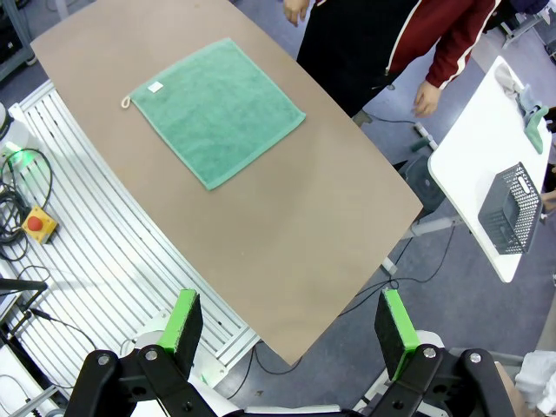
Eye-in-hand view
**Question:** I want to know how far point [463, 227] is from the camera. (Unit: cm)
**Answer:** I'd say 209.1 cm.

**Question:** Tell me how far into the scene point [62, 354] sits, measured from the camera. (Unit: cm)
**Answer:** It's about 64.9 cm away.

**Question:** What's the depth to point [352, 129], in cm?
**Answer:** I'd say 86.9 cm.

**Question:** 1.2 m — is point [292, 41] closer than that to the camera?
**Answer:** no

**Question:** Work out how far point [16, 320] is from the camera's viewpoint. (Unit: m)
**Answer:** Roughly 0.613 m from the viewpoint.

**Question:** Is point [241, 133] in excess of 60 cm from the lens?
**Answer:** yes

